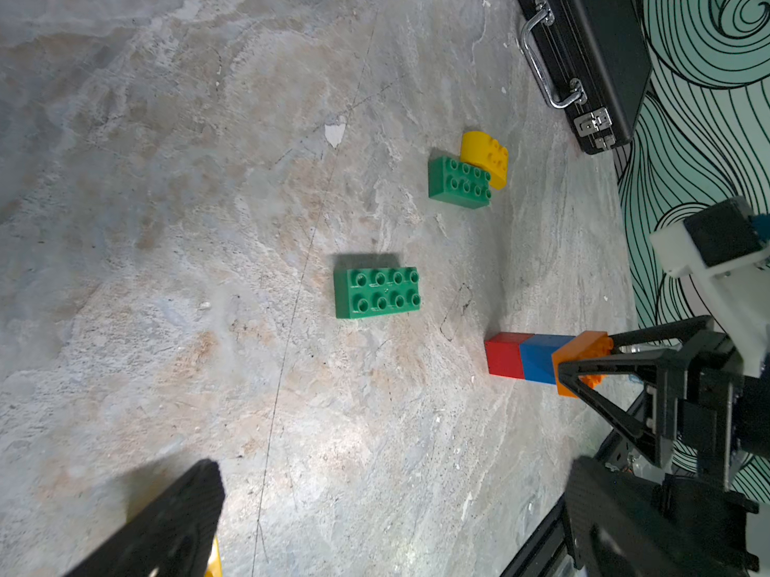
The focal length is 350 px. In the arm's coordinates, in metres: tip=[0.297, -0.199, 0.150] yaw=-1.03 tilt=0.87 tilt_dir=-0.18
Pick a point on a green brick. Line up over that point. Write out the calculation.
Green brick: at (381, 291)
Where the gripper would land: (243, 391)
Gap right in the picture ≈ 0.086 m
Gap up in the picture ≈ 0.058 m
Picture right, in the arm's axes = (cos(yaw), sin(yaw)) = (cos(-1.03), sin(-1.03)) = (0.515, -0.857)
Picture up, in the arm's axes = (-sin(yaw), cos(yaw)) = (0.857, 0.515)
Move = gap right × picture right + gap up × picture up = 0.086 × (0.515, -0.857) + 0.058 × (0.857, 0.515) = (0.094, -0.044) m
Target = tip + move = (0.297, -0.199) + (0.094, -0.044) = (0.391, -0.243) m
Length of the move = √(0.094² + (-0.044)²) = 0.104 m
Lined up already (within 0.02 m)? 0.104 ≥ 0.02, so no
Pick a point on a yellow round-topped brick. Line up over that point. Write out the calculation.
Yellow round-topped brick: at (482, 151)
Where the gripper would land: (243, 391)
Gap right in the picture ≈ 0.209 m
Gap up in the picture ≈ 0.192 m
Picture right, in the arm's axes = (cos(yaw), sin(yaw)) = (cos(-1.03), sin(-1.03)) = (0.515, -0.857)
Picture up, in the arm's axes = (-sin(yaw), cos(yaw)) = (0.857, 0.515)
Move = gap right × picture right + gap up × picture up = 0.209 × (0.515, -0.857) + 0.192 × (0.857, 0.515) = (0.272, -0.080) m
Target = tip + move = (0.297, -0.199) + (0.272, -0.080) = (0.569, -0.279) m
Length of the move = √(0.272² + (-0.080)²) = 0.284 m
Lined up already (within 0.02 m)? 0.284 ≥ 0.02, so no
